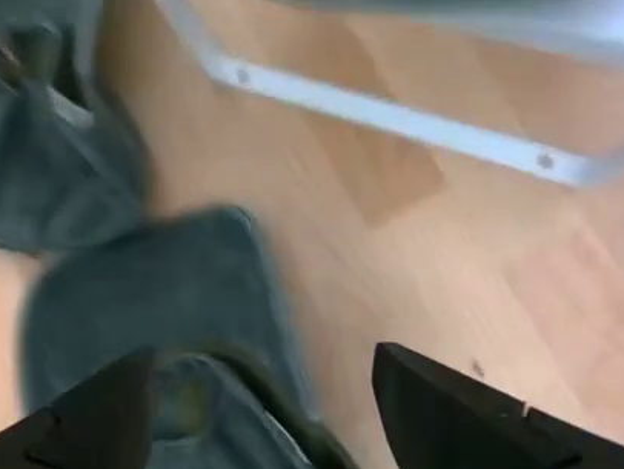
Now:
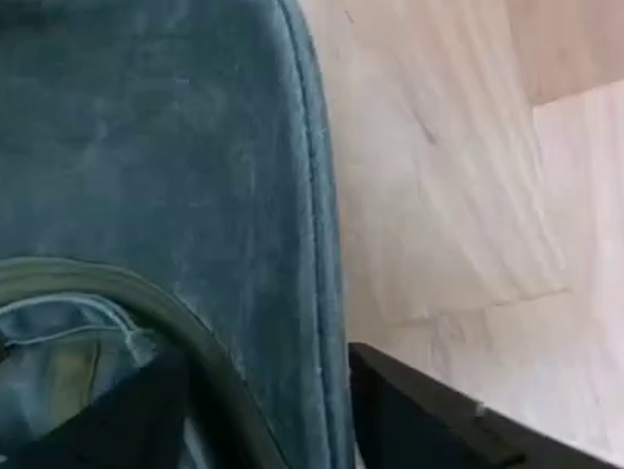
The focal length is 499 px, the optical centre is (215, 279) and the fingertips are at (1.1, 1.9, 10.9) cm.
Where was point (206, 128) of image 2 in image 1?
[230, 269]
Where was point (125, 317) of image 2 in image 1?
[210, 358]
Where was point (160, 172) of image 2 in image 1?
[215, 292]
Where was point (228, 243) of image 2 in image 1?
[249, 314]
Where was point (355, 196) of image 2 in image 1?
[306, 284]
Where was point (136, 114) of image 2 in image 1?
[199, 270]
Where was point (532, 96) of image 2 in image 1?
[371, 227]
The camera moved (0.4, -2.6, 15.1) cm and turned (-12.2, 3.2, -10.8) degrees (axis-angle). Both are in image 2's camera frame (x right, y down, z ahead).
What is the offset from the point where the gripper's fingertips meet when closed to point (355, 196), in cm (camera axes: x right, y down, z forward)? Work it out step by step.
Same point in image 1: (306, 284)
Lens distortion: small
Without the rotation = (306, 284) rotated by (12.2, -3.2, 10.8) degrees = (286, 192)
Shift in x = 286 - 355 = -69 px
Pixels from centre = 286 - 215 = 71 px
Depth = (focal length * move right - pixels from centre * move ahead) / shift = (499 * 0.4 - 71 * 15.1) / (-69) = (199.6 - 1072.1) / (-69) = -872.5 / (-69) = 12.6 cm
Right of the camera = (x - centre x) * depth / focal length = (355 - 215) * 12.6 / 499 = 3.5 cm
Down from the camera = (y - centre y) * depth / focal length = (196 - 279) * 12.6 / 499 = -2.1 cm
From the fingertips = (right, down, depth) - fingertips = (3.5, -2.1, 12.6) - (1.1, 1.9, 10.9) = (2.4, -4.0, 1.7) cm
Would closing now pinch that exact spot? no
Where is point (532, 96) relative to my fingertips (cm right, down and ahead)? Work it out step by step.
Same point in image 1: (371, 227)
Lens distortion: small
Without the rotation = (371, 227) rotated by (12.2, -3.2, 10.8) degrees = (364, 147)
Shift in x = 364 - 532 = -168 px
Pixels from centre = 364 - 215 = 149 px
Depth = (focal length * move right - pixels from centre * move ahead) / shift = (499 * 0.4 - 149 * 15.1) / (-168) = (199.6 - 2249.9) / (-168) = -2050.3 / (-168) = 12.2 cm
Right of the camera ≈ 7.9 cm
Down from the camera ≈ -4.5 cm
From the fingertips = (right, down, depth) - fingertips = (7.9, -4.5, 12.2) - (1.1, 1.9, 10.9) = (6.8, -6.4, 1.3) cm
Would closing now pinch that exact spot? no
